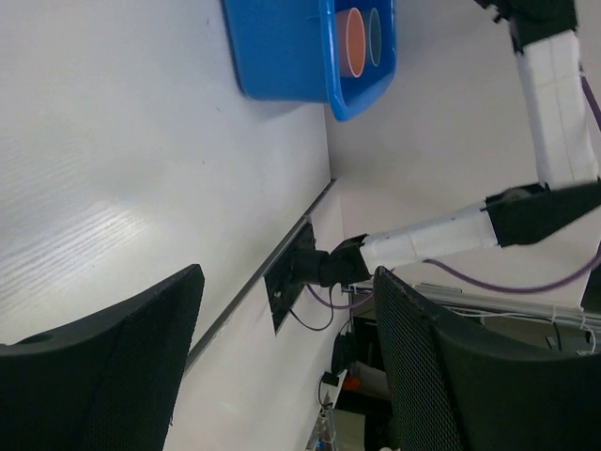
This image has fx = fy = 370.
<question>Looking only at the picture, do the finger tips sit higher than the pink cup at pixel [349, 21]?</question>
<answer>No.</answer>
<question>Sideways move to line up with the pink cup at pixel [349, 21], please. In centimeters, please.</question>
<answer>Something like 6.6 cm right.</answer>
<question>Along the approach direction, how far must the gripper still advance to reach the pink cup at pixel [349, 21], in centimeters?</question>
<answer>About 42.7 cm along the axis.</answer>
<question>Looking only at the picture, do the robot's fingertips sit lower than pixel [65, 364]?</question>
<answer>No.</answer>
